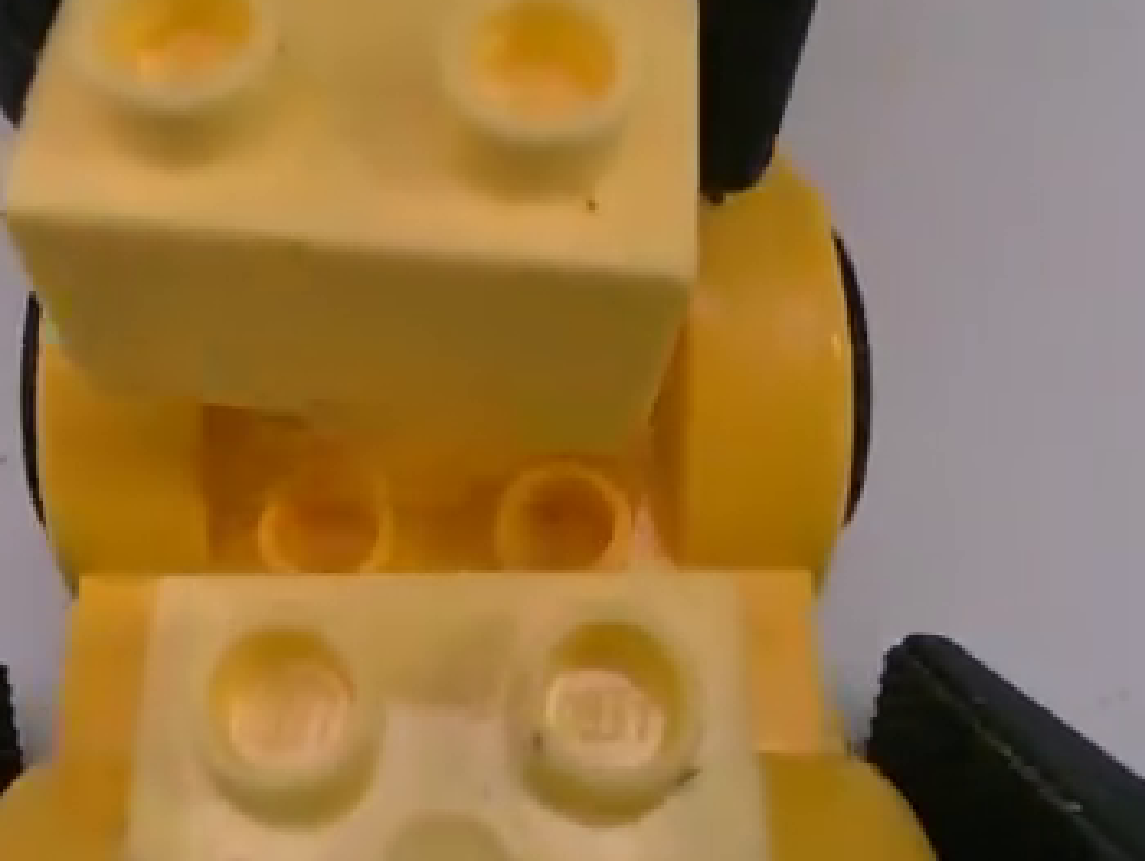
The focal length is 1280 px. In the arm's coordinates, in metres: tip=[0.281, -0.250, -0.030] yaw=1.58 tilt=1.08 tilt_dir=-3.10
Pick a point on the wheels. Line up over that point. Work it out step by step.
Wheels: pixel (776, 384)
Spot straight below the gripper: (446, 715)
Gap right in the picture ≈ 0.022 m
Gap up in the picture ≈ 0.012 m
Picture right, in the arm's axes = (cos(yaw), sin(yaw)) = (cos(1.58), sin(1.58)) = (-0.009, 1.000)
Picture up, in the arm's axes = (-sin(yaw), cos(yaw)) = (-1.000, -0.009)
Move = gap right × picture right + gap up × picture up = 0.022 × (-0.009, 1.000) + 0.012 × (-1.000, -0.009) = (-0.012, 0.022) m
Goal = tip + move = (0.281, -0.250) + (-0.012, 0.022) = (0.269, -0.228) m
Distance to move = √((-0.012)² + 0.022²) = 0.025 m
Already lined up (within 0.02 m)? 0.025 ≥ 0.02, so no
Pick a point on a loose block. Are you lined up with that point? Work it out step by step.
Loose block: pixel (361, 171)
Spot straight below the gripper: (446, 715)
Gap right in the picture ≈ -0.001 m
Gap up in the picture ≈ 0.011 m
Picture right, in the arm's axes = (cos(yaw), sin(yaw)) = (cos(1.58), sin(1.58)) = (-0.009, 1.000)
Picture up, in the arm's axes = (-sin(yaw), cos(yaw)) = (-1.000, -0.009)
Move = gap right × picture right + gap up × picture up = -0.001 × (-0.009, 1.000) + 0.011 × (-1.000, -0.009) = (-0.011, -0.001) m
Goal = tip + move = (0.281, -0.250) + (-0.011, -0.001) = (0.270, -0.251) m
Distance to move = √((-0.011)² + (-0.001)²) = 0.011 m
Lined up (within 0.02 m)? 0.011 < 0.02, so yes
